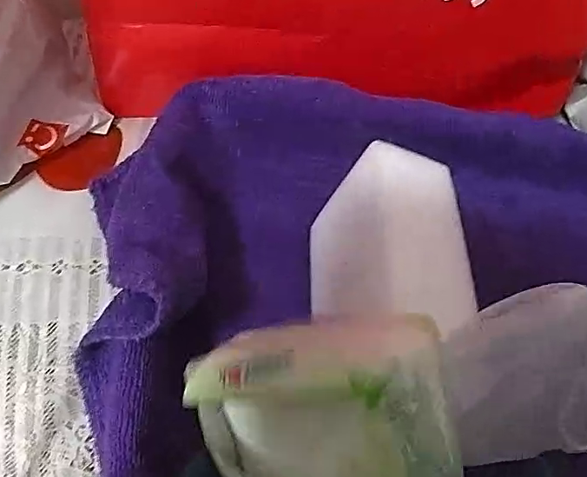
camera range to the point at (559, 2):
18.6 centimetres
Distance (the point at (559, 2), the point at (183, 423)):
21.0 centimetres
distance from camera to the point at (257, 165):
20.9 centimetres
the point at (411, 102) depth value:
21.3 centimetres
the point at (183, 423) camera range:
14.2 centimetres
the point at (286, 415) depth (from camera):
9.3 centimetres
lens-to-point at (522, 72) distance:
21.8 centimetres
